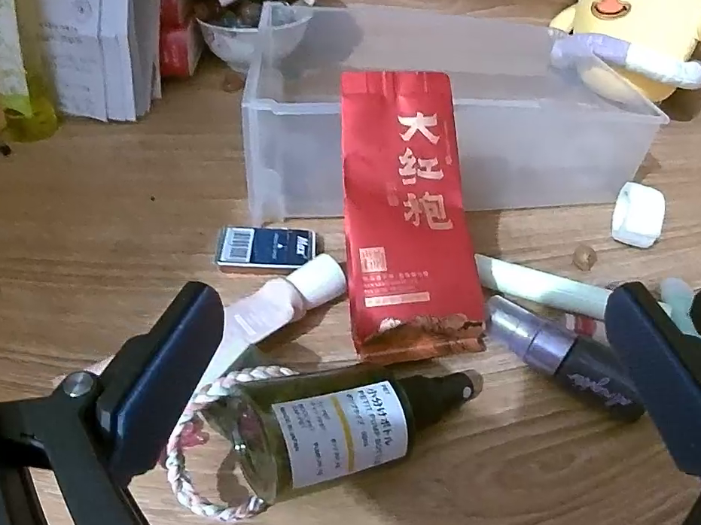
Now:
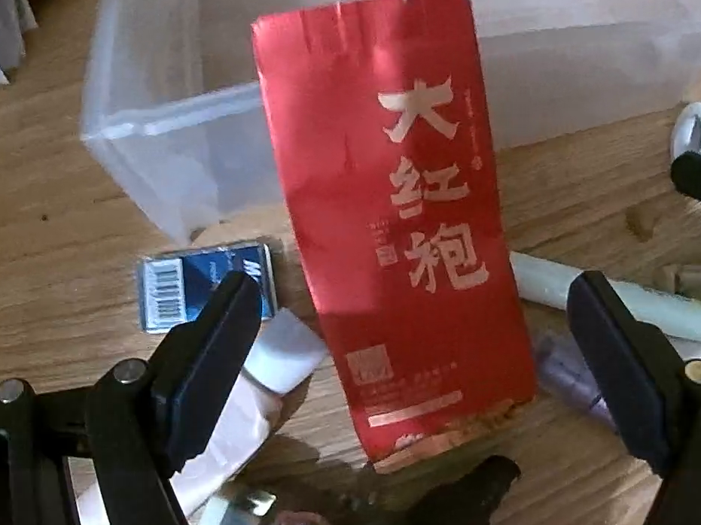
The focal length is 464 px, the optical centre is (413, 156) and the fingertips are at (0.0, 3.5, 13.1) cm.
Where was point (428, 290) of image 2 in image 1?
[414, 224]
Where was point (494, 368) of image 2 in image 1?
[452, 286]
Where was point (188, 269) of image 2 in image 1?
[258, 235]
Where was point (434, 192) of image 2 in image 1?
[423, 172]
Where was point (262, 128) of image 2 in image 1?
[334, 133]
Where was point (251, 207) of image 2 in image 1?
[307, 215]
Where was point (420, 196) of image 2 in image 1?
[415, 173]
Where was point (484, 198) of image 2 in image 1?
[452, 181]
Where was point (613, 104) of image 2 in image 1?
[564, 185]
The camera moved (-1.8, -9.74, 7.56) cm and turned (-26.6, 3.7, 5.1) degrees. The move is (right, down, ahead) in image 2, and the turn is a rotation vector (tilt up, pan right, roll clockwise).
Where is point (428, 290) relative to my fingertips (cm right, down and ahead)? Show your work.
Match in image 1: (414, 224)
Lens distortion: small
Without the rotation = (414, 224) rotated by (26.6, -3.7, -5.1) degrees = (379, 4)
Parallax in y = 4 - 290 = -286 px
Pixels from centre = 4 - 156 = -152 px
Depth = (focal length * move down - pixels from centre * move ahead) / parallax = (464 * (-9.74) - (-152) * 7.56) / (-286) = (-4519.36 - (-1149.12)) / (-286) = -3370.24 / (-286) = 11.8 cm
Right of the camera = (x - centre x) * depth / focal length = (428 - 413) * 11.8 / 464 = 0.4 cm
Down from the camera = (y - centre y) * depth / focal length = (290 - 156) * 11.8 / 464 = 3.4 cm
Offset = (right, down, depth) - fingertips = (0.4, 3.4, 11.8) - (0.0, 3.5, 13.1) = (0.4, -0.1, -1.3) cm
Would closing now pinch that exact spot? yes
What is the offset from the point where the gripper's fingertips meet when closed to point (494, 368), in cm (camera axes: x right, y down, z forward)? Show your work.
Match in image 1: (452, 286)
Lens distortion: large, but it has little effect on this depth
Without the rotation = (452, 286) rotated by (26.6, -3.7, -5.1) degrees = (423, 64)
Parallax in y = 64 - 368 = -304 px
Pixels from centre = 64 - 156 = -92 px
Depth = (focal length * move down - pixels from centre * move ahead) / parallax = (464 * (-9.74) - (-92) * 7.56) / (-304) = (-4519.36 - (-695.52)) / (-304) = -3823.84 / (-304) = 12.6 cm
Right of the camera ~ 2.4 cm
Down from the camera ~ 6.3 cm
Offset = (right, down, depth) - fingertips = (2.4, 6.3, 12.6) - (0.0, 3.5, 13.1) = (2.4, 2.8, -0.5) cm
Would closing now pinch that exact spot? no
